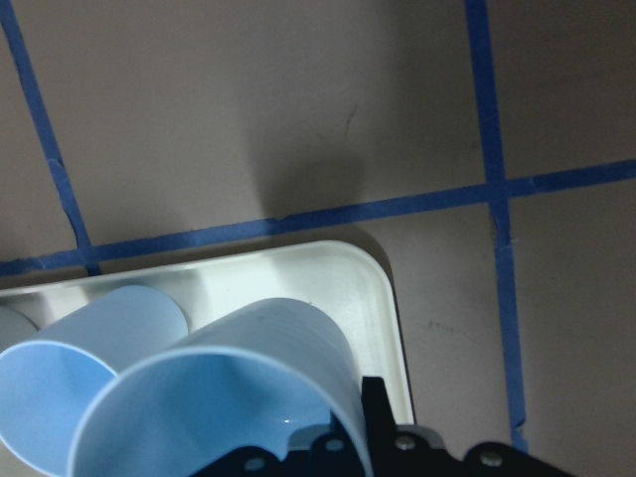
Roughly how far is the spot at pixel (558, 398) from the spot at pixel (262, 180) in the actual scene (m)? 0.220 m
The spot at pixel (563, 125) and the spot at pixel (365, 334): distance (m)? 0.155 m
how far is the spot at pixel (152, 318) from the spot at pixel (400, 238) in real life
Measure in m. 0.142 m
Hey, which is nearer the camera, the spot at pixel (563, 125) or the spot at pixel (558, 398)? the spot at pixel (563, 125)
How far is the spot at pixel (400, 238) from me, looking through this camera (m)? 0.258 m
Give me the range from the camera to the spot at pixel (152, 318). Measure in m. 0.246 m
